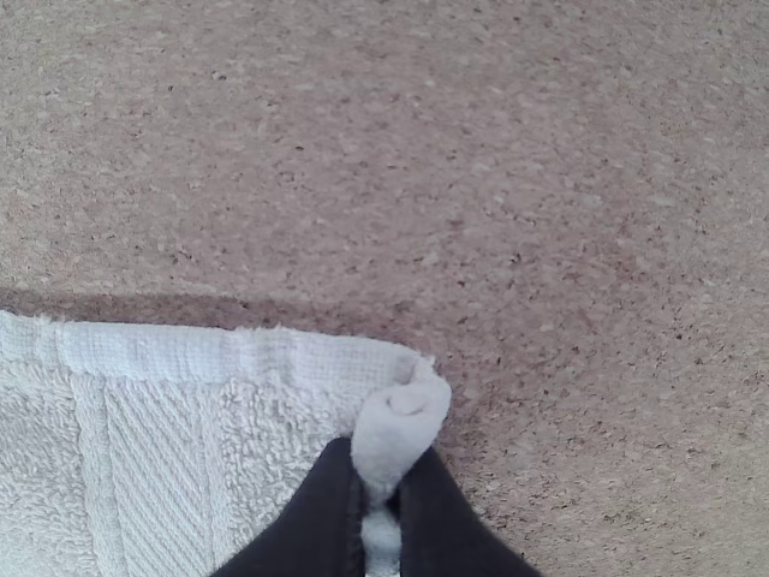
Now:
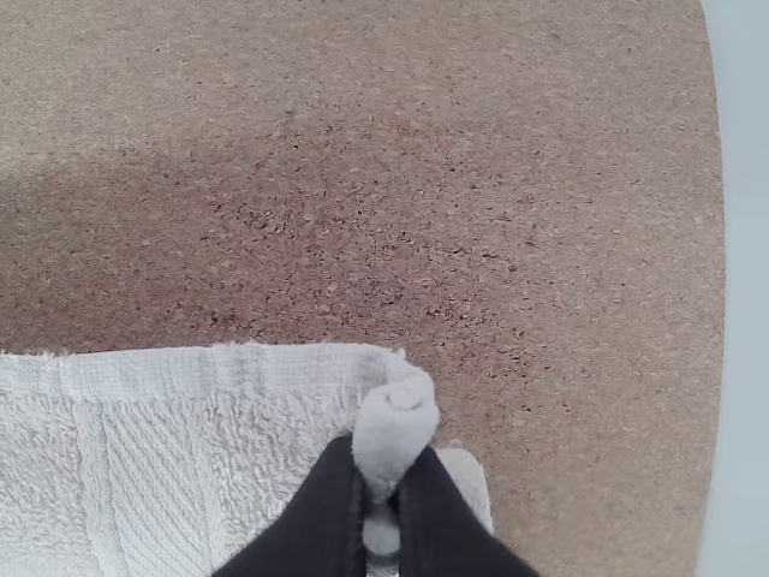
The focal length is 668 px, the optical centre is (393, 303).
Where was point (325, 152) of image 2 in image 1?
[505, 294]
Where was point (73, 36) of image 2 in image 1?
[81, 35]
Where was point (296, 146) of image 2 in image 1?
[461, 280]
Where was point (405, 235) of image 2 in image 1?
[601, 424]
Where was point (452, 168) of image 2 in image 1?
[677, 333]
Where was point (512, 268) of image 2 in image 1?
[714, 464]
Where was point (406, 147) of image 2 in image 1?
[624, 297]
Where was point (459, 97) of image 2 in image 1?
[704, 224]
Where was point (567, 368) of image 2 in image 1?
[733, 563]
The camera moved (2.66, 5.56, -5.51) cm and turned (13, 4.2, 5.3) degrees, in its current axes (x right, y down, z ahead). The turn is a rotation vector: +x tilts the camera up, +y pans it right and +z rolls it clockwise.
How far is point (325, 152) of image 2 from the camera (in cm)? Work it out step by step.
Same point in image 1: (505, 294)
Lens distortion: small
With the camera's turn undone = (505, 294) rotated by (-13, -4.2, -5.3) degrees = (463, 439)
Parallax in y = 439 − 152 = 287 px
Pixels from centre = 439 − 303 = 136 px
Depth = (focal length × move down − pixels from centre × move ahead) / parallax = (668 × 5.56 − 136 × (-5.51)) / 287 = (3714.08 − (-749.36)) / 287 = 4463.44 / 287 = 15.6 cm
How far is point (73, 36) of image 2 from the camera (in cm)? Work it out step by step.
Same point in image 1: (81, 35)
Lens distortion: too large to triangulate
Depth ≈ 14.9 cm
